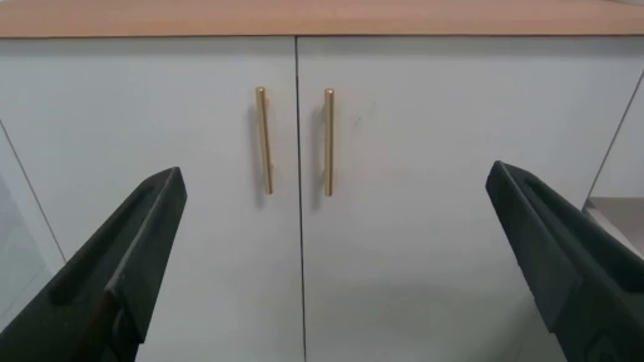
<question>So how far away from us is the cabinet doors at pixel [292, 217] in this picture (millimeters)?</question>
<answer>Somewhere near 604 millimeters.</answer>
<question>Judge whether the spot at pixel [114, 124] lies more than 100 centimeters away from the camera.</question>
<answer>No.</answer>
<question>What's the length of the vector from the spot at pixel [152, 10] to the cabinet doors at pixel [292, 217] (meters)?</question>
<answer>Looks like 0.327 meters.</answer>
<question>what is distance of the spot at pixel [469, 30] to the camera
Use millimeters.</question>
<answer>451 millimeters.</answer>
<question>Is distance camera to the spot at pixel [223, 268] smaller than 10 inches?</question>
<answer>No.</answer>
